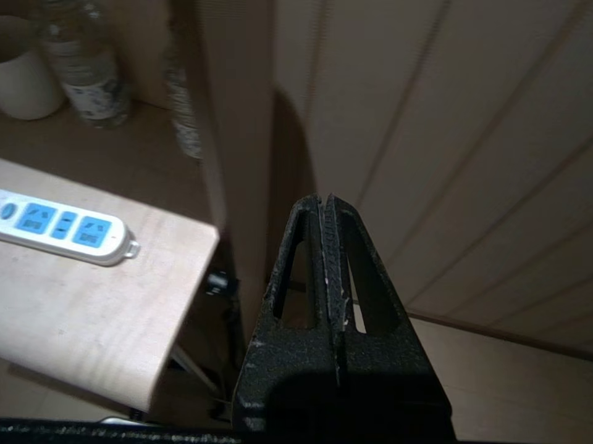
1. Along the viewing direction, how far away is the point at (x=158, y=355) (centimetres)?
around 41.4 centimetres
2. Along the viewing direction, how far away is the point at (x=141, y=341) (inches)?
around 16.6 inches
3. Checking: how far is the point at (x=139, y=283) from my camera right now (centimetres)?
around 45.3 centimetres
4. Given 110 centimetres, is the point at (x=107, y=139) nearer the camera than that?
yes
